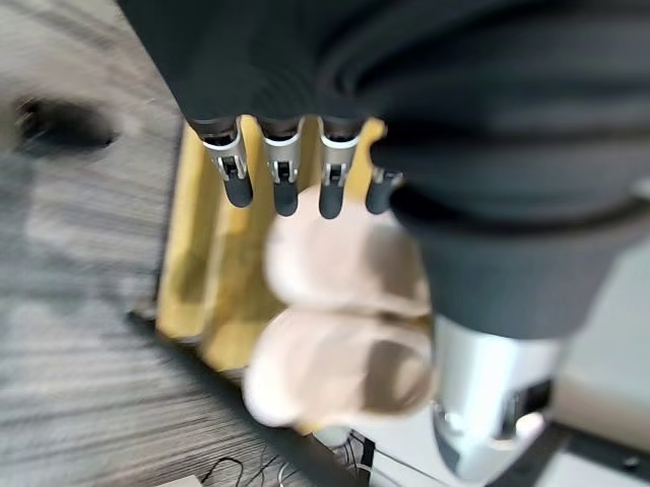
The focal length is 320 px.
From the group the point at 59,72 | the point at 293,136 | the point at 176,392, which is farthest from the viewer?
the point at 176,392

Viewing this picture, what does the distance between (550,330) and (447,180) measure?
5.9cm

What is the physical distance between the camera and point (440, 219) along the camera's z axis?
7.8cm

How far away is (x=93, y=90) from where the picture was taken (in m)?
0.516

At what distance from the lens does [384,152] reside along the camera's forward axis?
7.6cm

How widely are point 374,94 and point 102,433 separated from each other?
73.6 cm

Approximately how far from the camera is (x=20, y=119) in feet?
1.506

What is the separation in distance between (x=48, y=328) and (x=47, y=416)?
145mm

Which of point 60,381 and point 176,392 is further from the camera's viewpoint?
point 176,392

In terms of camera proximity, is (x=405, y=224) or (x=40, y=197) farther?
(x=40, y=197)

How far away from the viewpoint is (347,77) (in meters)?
0.063

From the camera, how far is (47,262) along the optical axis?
495 mm

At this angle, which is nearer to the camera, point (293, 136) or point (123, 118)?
point (293, 136)

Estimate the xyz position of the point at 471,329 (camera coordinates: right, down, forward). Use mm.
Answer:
(44, 21, 100)

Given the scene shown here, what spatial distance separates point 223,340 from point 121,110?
0.450m

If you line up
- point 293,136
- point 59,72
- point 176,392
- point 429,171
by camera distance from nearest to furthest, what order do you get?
1. point 429,171
2. point 293,136
3. point 59,72
4. point 176,392

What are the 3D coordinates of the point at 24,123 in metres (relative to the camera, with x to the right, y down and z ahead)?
(-0.461, -0.208, 0.463)

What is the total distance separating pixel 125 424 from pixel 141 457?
81 millimetres

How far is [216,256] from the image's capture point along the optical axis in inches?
15.63

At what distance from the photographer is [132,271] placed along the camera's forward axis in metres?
0.578

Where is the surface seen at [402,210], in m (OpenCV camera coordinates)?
(0.019, -0.014, 0.086)

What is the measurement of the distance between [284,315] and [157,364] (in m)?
0.511

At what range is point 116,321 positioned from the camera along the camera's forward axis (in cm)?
56.6
